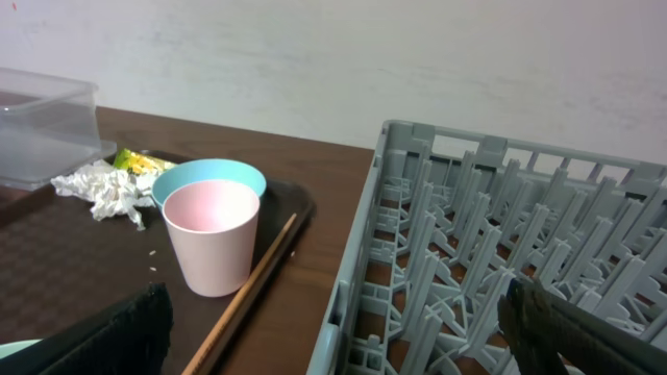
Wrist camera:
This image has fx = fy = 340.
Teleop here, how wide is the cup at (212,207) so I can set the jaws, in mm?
63 millimetres
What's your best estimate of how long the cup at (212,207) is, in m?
0.099 metres
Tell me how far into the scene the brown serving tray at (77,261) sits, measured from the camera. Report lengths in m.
0.314 metres
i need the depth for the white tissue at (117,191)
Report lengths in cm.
37.0 centimetres
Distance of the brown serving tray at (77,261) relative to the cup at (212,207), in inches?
5.5 inches
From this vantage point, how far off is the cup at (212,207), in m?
0.304 metres
